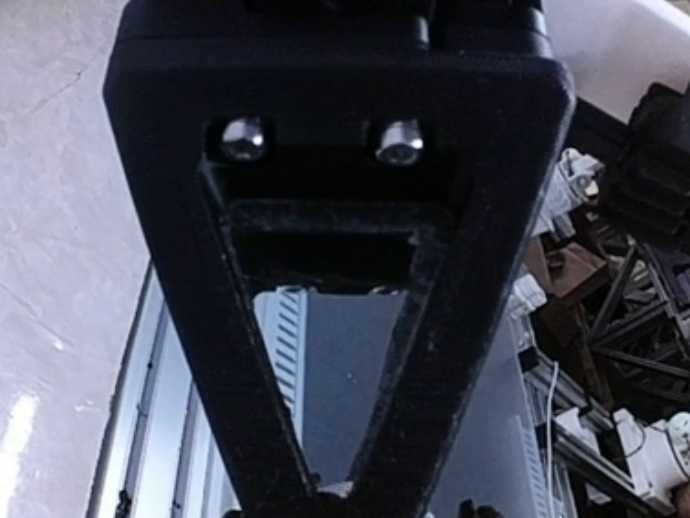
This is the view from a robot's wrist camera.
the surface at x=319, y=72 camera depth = 0.060 m
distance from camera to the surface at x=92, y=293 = 0.332 m
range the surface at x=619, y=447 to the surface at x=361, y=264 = 0.974 m
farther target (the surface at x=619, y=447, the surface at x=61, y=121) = the surface at x=619, y=447
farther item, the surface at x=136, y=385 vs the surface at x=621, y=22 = the surface at x=136, y=385
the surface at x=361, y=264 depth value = 0.084 m
